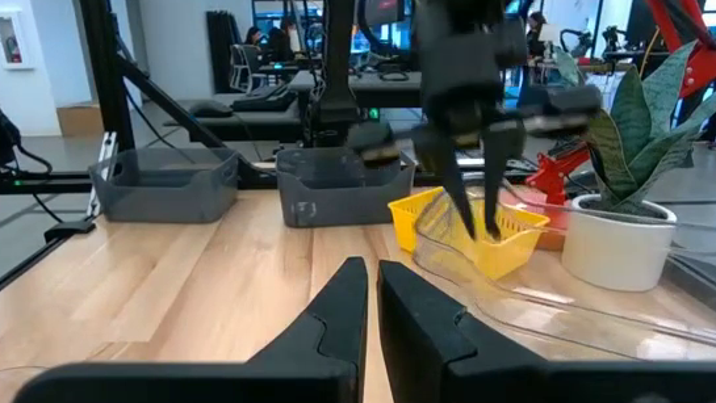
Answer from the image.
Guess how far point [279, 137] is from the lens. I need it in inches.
43.5 inches.
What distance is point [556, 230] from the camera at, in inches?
21.5 inches.
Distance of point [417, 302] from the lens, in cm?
7.9 centimetres.
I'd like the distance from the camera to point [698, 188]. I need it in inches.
136.7 inches.
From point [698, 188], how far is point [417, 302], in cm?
431.6 centimetres.
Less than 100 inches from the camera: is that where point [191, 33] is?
No.
